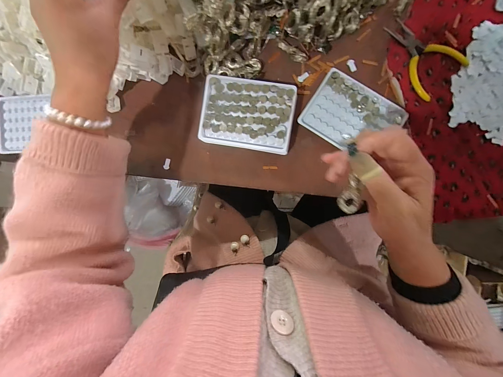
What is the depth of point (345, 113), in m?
0.323
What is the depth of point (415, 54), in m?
0.303
